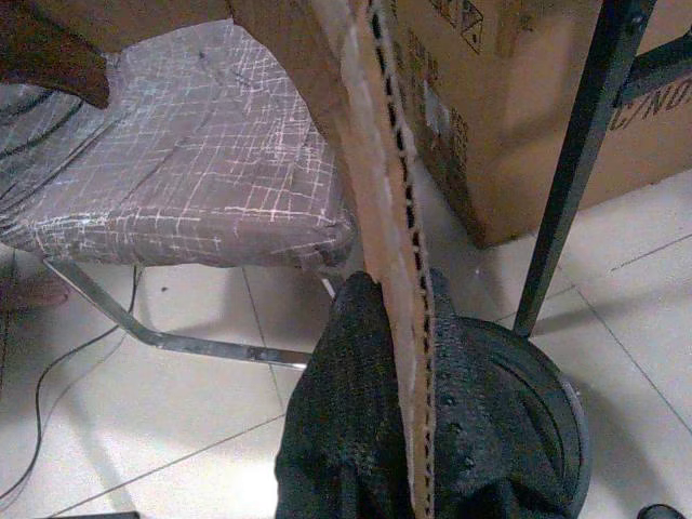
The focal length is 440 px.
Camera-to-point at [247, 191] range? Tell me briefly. Somewhere near 0.447 meters.
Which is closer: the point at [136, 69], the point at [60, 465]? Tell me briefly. The point at [136, 69].
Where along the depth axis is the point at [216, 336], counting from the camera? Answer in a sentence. It's 0.837 meters away.
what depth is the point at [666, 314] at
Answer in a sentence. That's 0.714 meters.
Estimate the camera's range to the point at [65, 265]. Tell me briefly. Depth: 0.599 meters.
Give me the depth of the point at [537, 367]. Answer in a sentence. I'd estimate 0.496 meters.
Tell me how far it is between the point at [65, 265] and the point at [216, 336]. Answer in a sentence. The distance is about 0.307 meters.
